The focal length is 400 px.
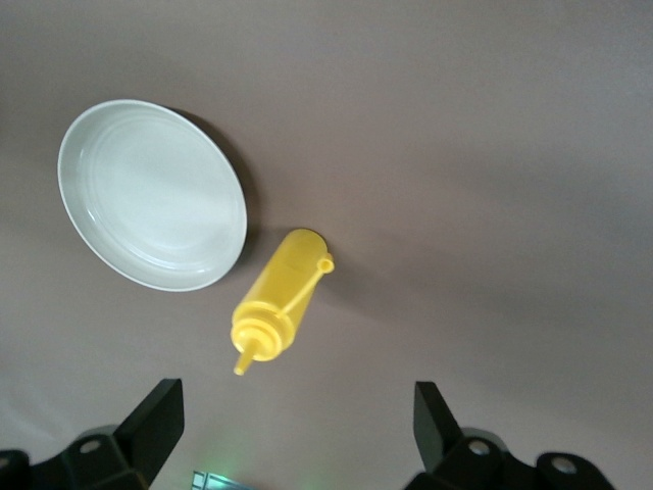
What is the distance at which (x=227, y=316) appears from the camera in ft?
1.538

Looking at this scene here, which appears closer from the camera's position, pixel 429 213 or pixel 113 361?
pixel 429 213

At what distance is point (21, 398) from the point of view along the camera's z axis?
2.008ft

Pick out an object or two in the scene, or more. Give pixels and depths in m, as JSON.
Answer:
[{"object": "yellow bottle", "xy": [278, 300], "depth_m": 0.285}]

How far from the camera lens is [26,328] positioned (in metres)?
0.539

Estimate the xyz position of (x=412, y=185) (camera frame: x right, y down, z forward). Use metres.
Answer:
(0.076, -0.056, 0.361)

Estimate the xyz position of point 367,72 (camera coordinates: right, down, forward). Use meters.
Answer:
(0.032, -0.144, 0.326)

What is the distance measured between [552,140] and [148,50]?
1.173 feet

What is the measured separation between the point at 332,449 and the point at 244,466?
0.495ft

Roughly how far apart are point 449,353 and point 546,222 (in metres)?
0.174

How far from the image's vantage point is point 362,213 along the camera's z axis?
38.1 centimetres

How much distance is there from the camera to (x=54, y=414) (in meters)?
0.617

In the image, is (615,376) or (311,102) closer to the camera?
(311,102)

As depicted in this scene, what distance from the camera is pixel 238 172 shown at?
385 millimetres

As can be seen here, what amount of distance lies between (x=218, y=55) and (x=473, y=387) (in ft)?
1.424

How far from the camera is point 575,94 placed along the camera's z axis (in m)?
0.308

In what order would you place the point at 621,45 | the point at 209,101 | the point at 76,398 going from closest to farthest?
the point at 621,45, the point at 209,101, the point at 76,398

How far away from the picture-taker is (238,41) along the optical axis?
0.333 metres
